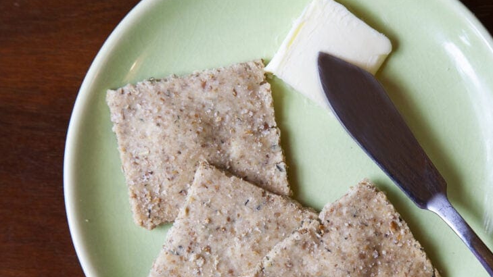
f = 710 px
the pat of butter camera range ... 25.3 centimeters
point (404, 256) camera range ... 25.1 centimeters
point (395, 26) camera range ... 25.9 centimeters
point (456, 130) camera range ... 26.0 centimeters
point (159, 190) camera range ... 25.2 centimeters
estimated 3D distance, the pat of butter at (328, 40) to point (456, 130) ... 5.8 centimeters
